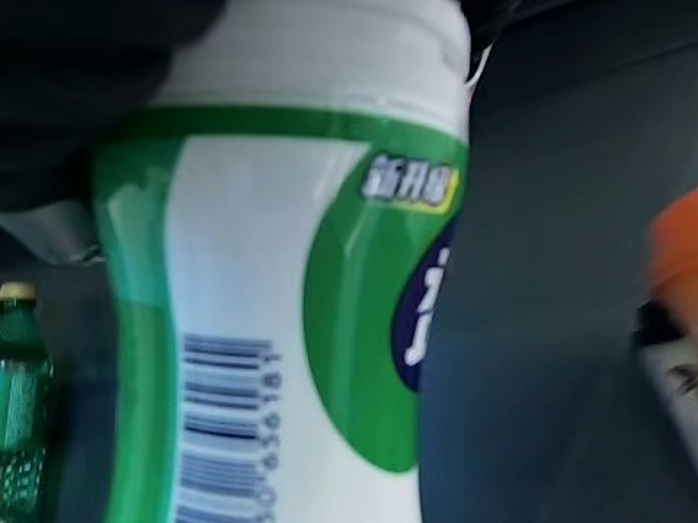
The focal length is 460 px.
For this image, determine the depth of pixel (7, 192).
6.2 centimeters
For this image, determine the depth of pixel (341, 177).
5.7 centimeters
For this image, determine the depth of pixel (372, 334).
6.1 centimeters
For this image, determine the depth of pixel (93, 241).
8.1 centimeters
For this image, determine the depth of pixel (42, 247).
7.9 centimeters
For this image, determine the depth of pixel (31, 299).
38.6 centimeters
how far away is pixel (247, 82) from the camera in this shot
5.3 centimeters
